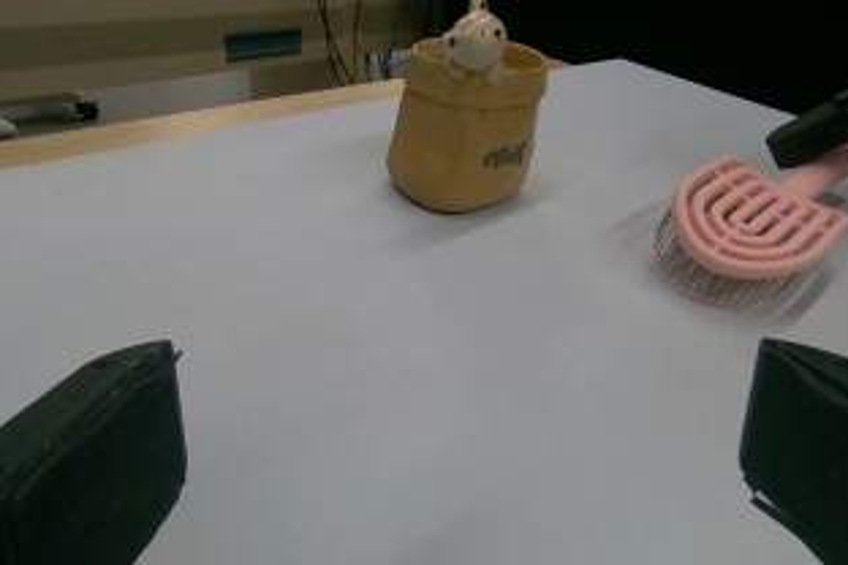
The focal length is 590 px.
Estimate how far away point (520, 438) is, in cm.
20.7
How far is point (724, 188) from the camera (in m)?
0.311
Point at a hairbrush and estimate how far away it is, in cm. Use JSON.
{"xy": [746, 215], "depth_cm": 29.6}
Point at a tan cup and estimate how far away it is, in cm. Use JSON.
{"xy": [466, 129], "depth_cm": 30.2}
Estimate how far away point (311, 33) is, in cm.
153.0
